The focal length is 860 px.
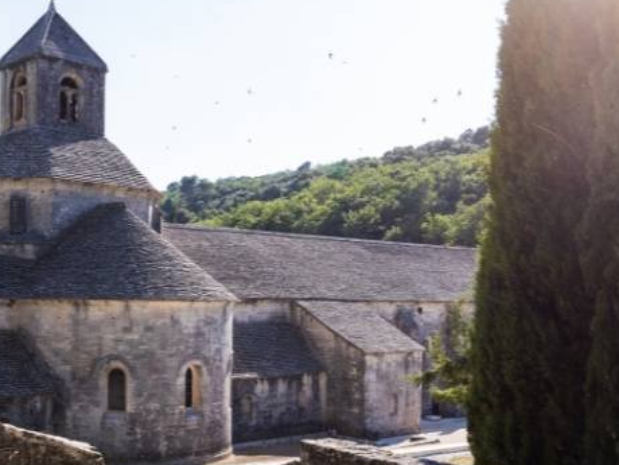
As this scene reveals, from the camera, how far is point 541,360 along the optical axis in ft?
34.0

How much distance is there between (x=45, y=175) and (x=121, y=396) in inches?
280

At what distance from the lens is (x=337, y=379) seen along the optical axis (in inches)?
1122

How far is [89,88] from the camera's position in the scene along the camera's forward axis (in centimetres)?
2895

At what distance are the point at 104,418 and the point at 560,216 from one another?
15.4 m

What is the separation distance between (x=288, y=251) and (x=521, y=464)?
81.1 feet

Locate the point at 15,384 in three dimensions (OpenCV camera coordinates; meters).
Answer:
(-7.55, 3.90, 21.49)

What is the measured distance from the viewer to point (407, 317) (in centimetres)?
3475

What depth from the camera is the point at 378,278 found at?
36.0m

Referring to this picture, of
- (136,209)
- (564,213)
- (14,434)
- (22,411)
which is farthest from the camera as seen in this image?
(136,209)

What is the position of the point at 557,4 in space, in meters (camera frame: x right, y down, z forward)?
(3.09, -2.83, 11.02)

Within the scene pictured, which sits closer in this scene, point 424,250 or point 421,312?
point 421,312

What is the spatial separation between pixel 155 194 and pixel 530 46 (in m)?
18.2

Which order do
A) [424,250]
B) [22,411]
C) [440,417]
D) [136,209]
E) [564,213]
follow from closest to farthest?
1. [564,213]
2. [22,411]
3. [136,209]
4. [440,417]
5. [424,250]

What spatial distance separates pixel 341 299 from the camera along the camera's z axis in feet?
106

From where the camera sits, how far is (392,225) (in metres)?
75.2

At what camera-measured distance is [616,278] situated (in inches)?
365

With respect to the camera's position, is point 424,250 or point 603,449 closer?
point 603,449

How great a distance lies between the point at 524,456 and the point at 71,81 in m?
22.4

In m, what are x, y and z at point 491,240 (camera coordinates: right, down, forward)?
(2.38, 0.11, 11.35)

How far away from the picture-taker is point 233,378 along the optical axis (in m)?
25.8

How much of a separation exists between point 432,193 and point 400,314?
43605 mm

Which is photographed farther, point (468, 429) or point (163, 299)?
point (163, 299)
